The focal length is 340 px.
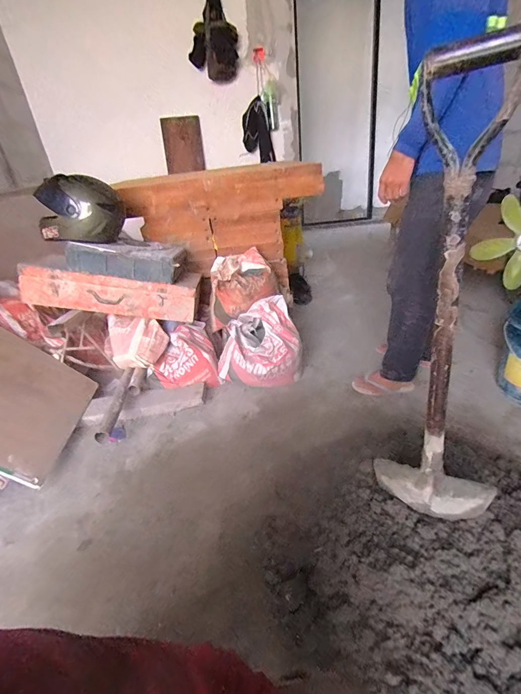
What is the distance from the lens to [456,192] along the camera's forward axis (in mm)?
488

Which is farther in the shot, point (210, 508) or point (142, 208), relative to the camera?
point (142, 208)

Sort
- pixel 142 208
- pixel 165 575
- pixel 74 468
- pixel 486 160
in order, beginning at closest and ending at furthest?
pixel 165 575 → pixel 486 160 → pixel 74 468 → pixel 142 208

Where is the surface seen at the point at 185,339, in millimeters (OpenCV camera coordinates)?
(-323, -33, 1478)

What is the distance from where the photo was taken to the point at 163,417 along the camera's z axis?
1341mm

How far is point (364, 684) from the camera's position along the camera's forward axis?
648mm

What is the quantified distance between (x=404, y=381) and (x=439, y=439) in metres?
0.689

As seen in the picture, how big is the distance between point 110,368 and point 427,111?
1503 millimetres

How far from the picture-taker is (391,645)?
0.672 metres

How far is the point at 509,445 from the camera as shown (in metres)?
1.045

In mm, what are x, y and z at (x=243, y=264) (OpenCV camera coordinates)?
(-79, -375, 1571)

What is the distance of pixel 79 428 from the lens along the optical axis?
4.299 feet

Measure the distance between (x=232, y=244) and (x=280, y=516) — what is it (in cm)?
122.7

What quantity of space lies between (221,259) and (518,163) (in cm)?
207.7

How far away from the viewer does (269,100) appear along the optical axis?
92.87 inches

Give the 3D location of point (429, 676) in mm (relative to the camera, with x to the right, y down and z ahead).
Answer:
(308, 599, 627)

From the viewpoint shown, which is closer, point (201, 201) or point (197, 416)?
point (197, 416)

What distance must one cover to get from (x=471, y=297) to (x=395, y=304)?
33.55 inches

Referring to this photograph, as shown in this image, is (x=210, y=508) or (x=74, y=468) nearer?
(x=210, y=508)

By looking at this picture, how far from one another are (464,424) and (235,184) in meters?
1.364

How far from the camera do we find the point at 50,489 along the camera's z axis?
1.092 metres

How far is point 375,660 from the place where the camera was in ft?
2.185

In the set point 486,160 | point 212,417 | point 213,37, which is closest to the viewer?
point 486,160
